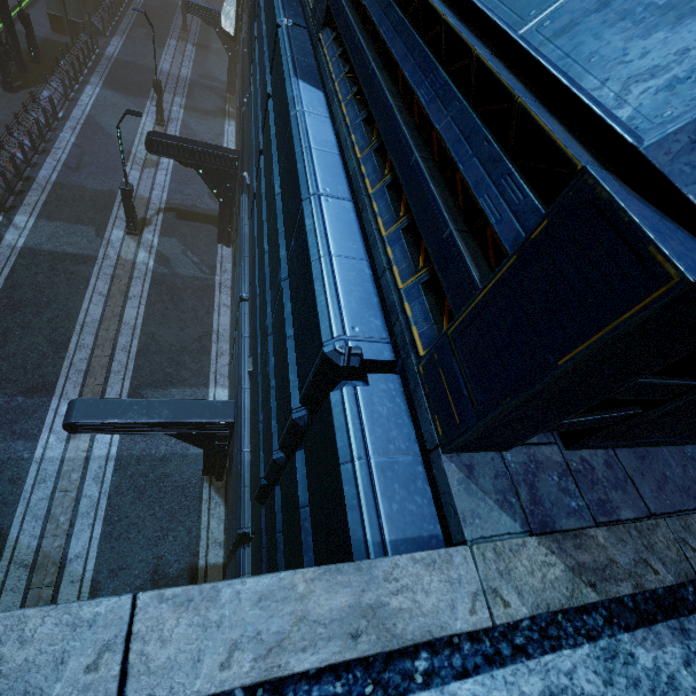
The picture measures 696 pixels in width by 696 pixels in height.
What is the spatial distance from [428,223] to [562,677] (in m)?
2.10

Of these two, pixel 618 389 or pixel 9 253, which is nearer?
pixel 618 389

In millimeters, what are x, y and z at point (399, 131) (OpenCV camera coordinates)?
(340, -1434, 2460)

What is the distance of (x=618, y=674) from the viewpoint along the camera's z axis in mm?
1470

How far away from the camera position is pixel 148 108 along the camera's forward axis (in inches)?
964

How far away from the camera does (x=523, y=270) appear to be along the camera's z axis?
1.39 meters

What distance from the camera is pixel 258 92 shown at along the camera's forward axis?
8.30 m

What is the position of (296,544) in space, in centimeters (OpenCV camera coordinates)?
(-37, 140, 259)

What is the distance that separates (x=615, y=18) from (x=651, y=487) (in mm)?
2252

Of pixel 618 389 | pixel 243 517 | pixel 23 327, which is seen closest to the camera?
pixel 618 389

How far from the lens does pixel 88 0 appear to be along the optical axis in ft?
101

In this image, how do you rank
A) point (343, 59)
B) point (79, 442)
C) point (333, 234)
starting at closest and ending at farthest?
point (333, 234) < point (343, 59) < point (79, 442)

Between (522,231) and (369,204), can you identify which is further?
(369,204)

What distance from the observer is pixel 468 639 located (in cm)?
137

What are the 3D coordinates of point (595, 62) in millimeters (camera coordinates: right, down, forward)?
(882, -1016, 1339)

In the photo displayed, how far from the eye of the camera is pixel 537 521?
1736 mm

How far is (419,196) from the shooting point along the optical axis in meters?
2.17

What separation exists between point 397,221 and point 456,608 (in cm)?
215

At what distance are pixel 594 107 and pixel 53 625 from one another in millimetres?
2319

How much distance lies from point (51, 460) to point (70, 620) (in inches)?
540

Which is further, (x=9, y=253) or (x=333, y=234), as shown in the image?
(x=9, y=253)

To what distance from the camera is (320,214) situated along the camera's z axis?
2.90 m

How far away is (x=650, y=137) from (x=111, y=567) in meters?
13.9
